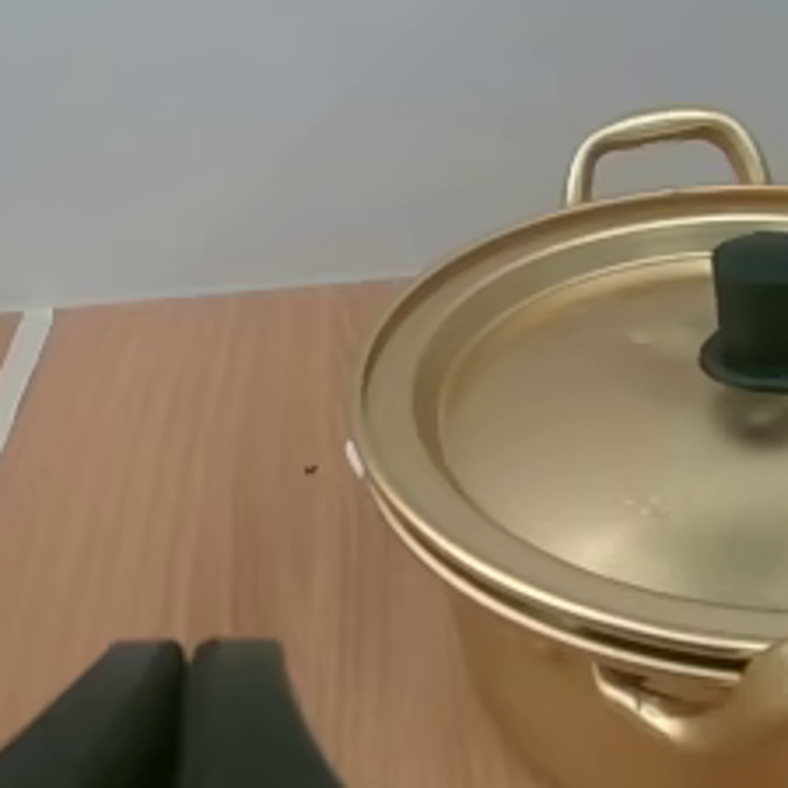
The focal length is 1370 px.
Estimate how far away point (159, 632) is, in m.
0.342
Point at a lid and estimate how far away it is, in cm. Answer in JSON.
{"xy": [733, 418], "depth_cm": 26.5}
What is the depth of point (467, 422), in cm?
28.8
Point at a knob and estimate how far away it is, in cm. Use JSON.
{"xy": [772, 278], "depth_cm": 26.2}
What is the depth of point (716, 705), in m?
0.218
